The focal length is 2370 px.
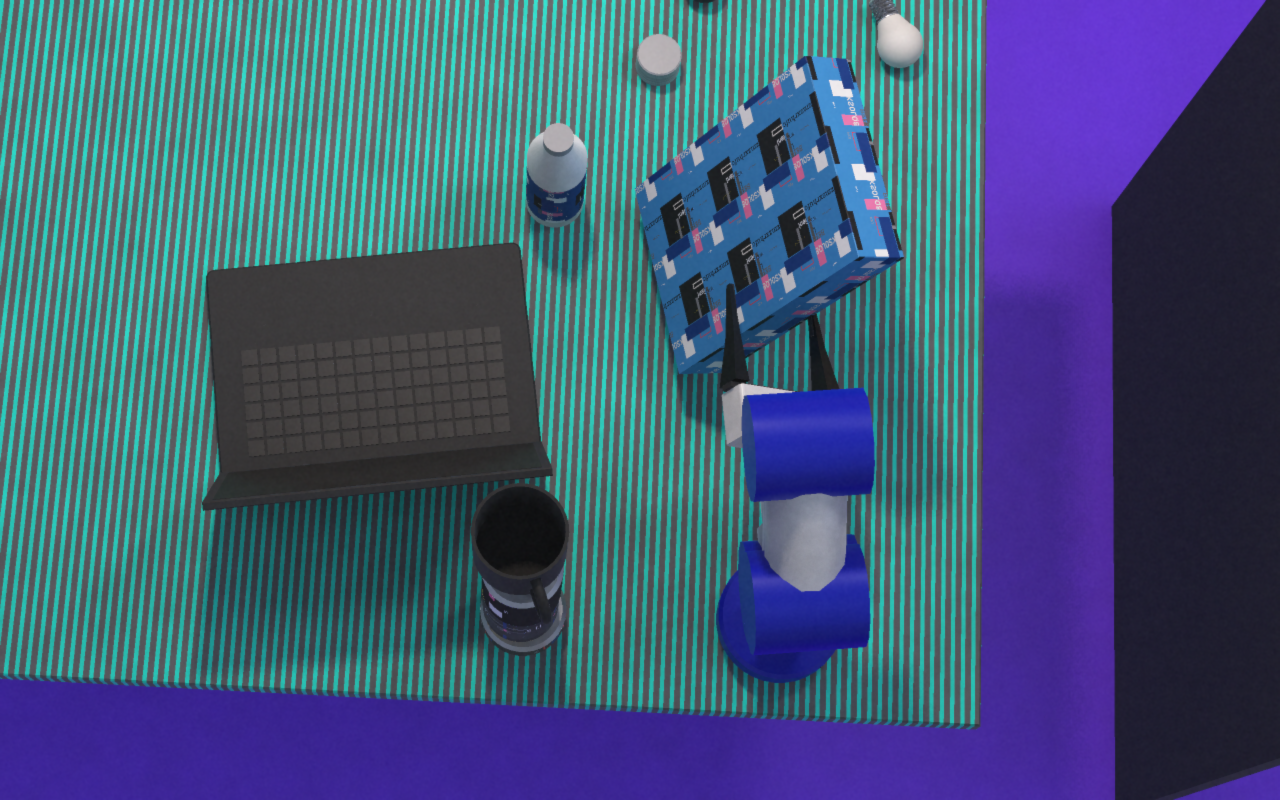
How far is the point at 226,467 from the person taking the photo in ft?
7.783

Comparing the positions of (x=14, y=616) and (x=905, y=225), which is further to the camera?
(x=905, y=225)

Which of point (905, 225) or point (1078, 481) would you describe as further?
point (1078, 481)

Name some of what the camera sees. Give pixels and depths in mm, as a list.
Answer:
- bulb [895, 35]: 2492 mm
- box [769, 214]: 2249 mm

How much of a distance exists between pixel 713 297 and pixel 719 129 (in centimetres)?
16.4

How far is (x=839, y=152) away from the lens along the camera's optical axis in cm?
217.8

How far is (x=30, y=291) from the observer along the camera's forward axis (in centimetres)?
241.9

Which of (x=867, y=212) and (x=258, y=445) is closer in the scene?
(x=867, y=212)

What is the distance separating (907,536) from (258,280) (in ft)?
2.335

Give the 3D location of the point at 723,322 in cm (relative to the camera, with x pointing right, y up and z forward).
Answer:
(8.2, 7.6, 231.3)

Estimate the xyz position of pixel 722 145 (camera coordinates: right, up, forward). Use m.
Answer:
(0.080, 0.248, 2.306)

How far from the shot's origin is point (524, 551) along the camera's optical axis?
2.117m

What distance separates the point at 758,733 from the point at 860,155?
1101 millimetres

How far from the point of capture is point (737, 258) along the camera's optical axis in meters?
2.292

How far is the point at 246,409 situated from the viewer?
93.99 inches

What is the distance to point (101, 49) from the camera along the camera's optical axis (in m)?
2.489

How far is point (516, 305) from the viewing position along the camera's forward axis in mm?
2432

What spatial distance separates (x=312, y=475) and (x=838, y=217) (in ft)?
1.857
